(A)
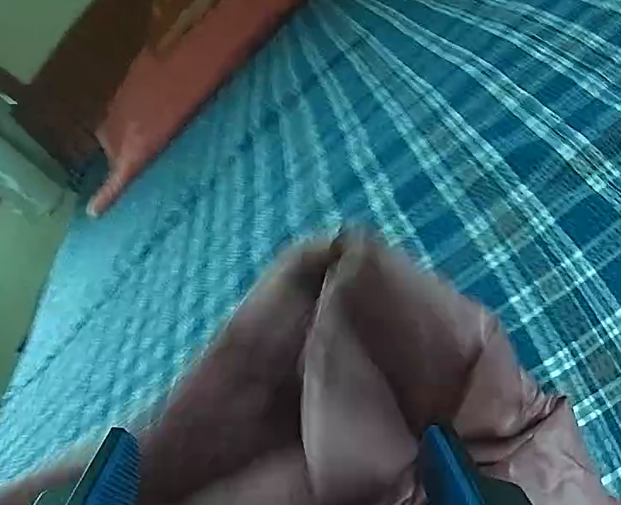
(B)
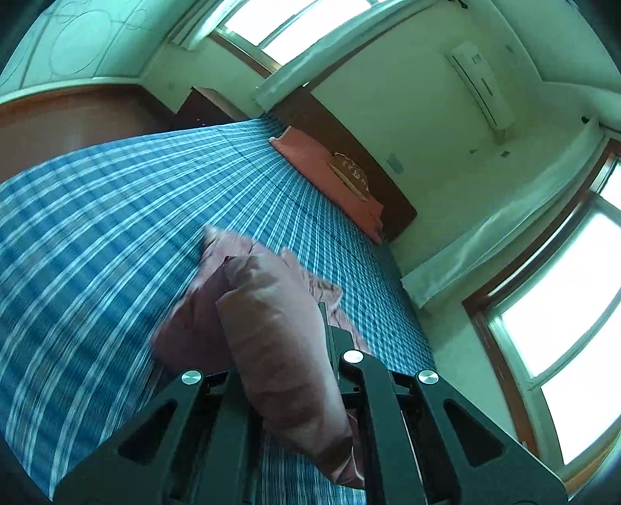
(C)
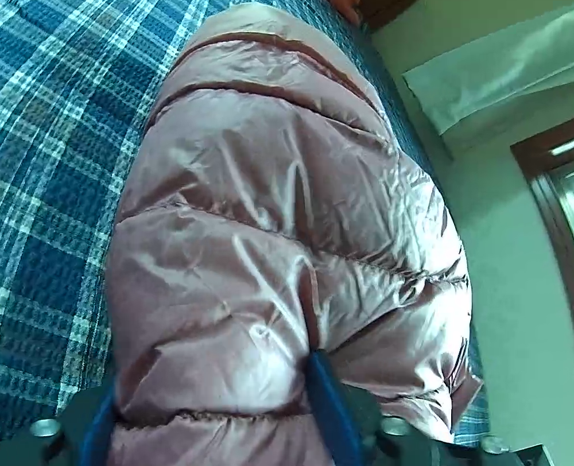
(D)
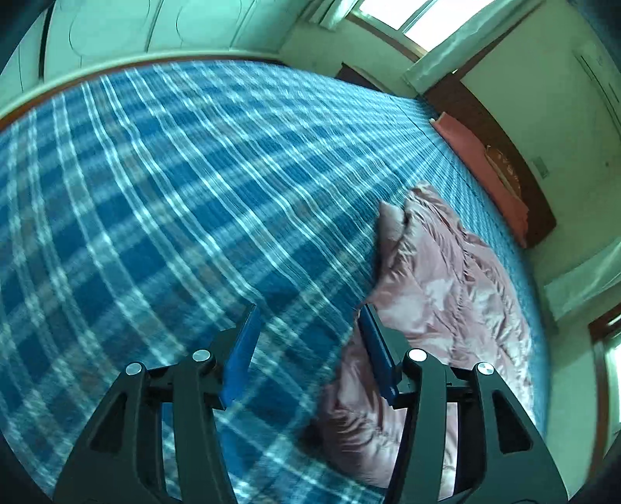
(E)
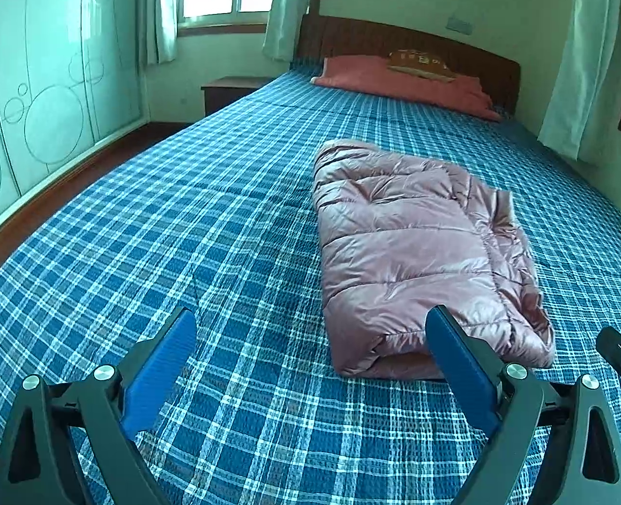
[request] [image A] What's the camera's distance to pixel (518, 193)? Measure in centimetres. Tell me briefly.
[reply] Maybe 25.4 cm.
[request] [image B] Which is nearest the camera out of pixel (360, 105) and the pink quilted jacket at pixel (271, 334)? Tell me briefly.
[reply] It's the pink quilted jacket at pixel (271, 334).
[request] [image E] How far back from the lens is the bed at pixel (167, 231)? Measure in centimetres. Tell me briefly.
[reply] Maybe 38.3 cm.
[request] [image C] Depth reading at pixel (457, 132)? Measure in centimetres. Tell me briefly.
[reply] I'd estimate 93.3 cm.
